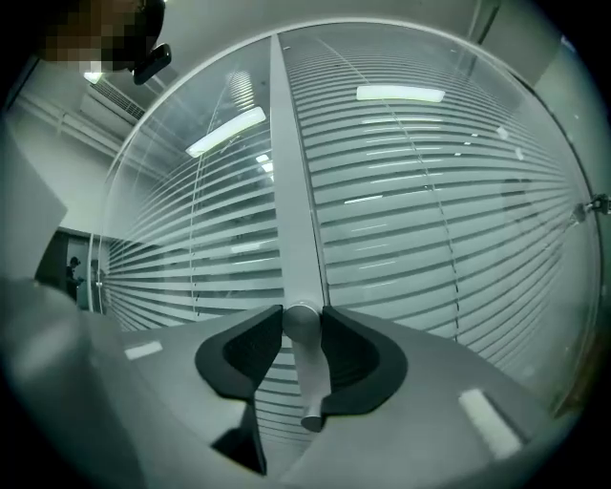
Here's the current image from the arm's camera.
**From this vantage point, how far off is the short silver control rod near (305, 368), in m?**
0.112 m

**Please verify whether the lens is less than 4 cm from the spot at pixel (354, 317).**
no

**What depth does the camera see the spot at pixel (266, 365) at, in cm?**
8.6 cm

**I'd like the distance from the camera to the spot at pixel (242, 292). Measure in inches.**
6.5 in

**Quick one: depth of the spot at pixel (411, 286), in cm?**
11.8 cm

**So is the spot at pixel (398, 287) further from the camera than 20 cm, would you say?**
no

